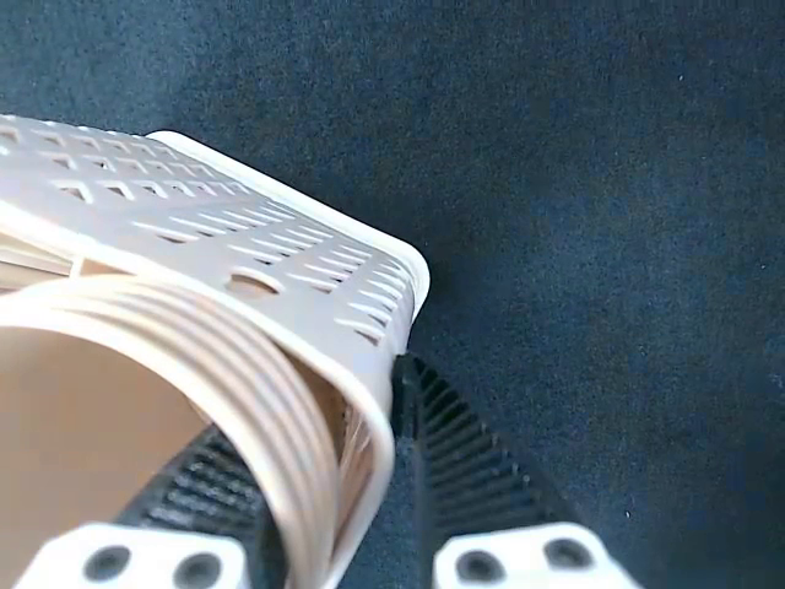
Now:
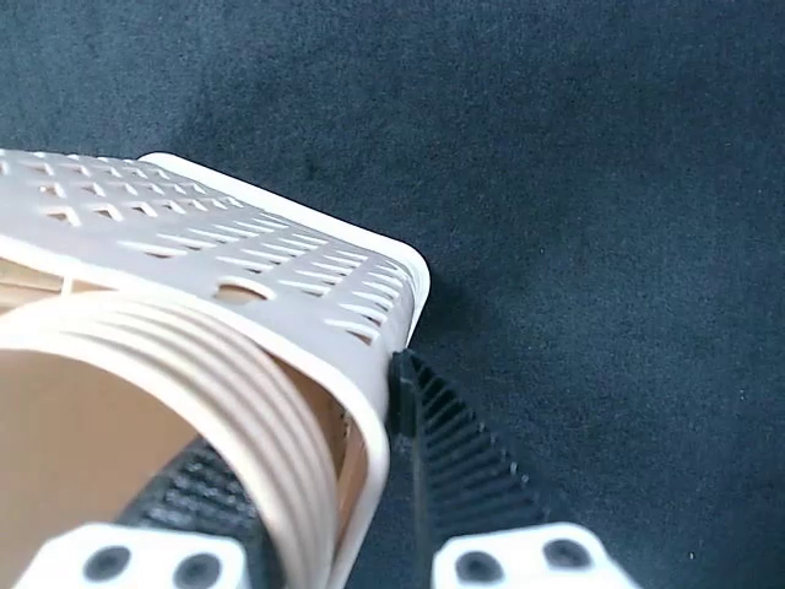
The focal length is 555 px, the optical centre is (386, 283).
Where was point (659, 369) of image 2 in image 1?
[555, 338]
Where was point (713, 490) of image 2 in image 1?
[632, 446]
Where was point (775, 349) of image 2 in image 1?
[658, 302]
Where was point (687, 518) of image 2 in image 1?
[615, 477]
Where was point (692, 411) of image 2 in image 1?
[594, 373]
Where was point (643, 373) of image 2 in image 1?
[541, 344]
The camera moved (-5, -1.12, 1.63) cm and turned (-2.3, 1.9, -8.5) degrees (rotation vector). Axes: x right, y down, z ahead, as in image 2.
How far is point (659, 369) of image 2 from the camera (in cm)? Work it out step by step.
Match in image 1: (555, 338)
Lens distortion: small
Without the rotation = (555, 338) rotated by (2.3, -1.9, 8.5) degrees = (526, 338)
Shift in x = 526 - 659 = -133 px
Pixels from centre = 526 - 386 = 140 px
Depth = (focal length * move right - pixels from centre * move ahead) / shift = (555 * (-5) - 140 * 1.63) / (-133) = (-2775 - 228.2) / (-133) = -3003.2 / (-133) = 22.6 cm
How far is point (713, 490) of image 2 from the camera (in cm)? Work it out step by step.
Match in image 1: (632, 446)
Lens distortion: small
Without the rotation = (632, 446) rotated by (2.3, -1.9, 8.5) degrees = (583, 452)
Shift in x = 583 - 713 = -130 px
Pixels from centre = 583 - 386 = 197 px
Depth = (focal length * move right - pixels from centre * move ahead) / shift = (555 * (-5) - 197 * 1.63) / (-130) = (-2775 - 321.11) / (-130) = -3096.11 / (-130) = 23.8 cm
